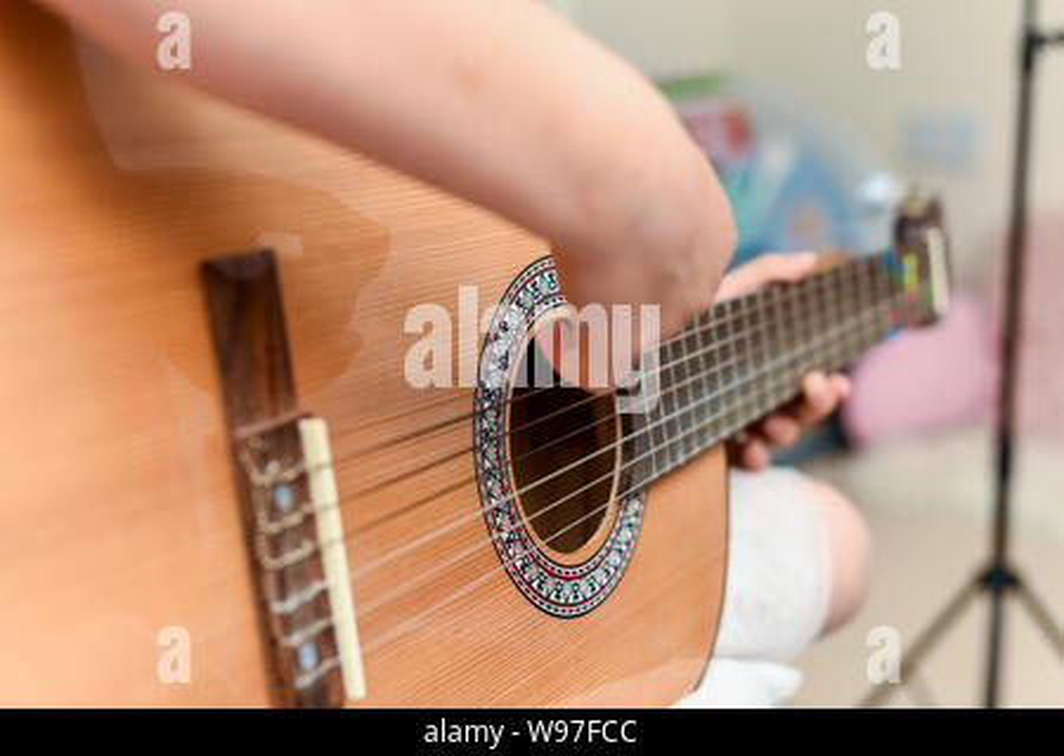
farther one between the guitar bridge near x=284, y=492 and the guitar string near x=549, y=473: the guitar string
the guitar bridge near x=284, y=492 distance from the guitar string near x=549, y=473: 16.2 centimetres
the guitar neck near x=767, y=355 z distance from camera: 85.7 centimetres
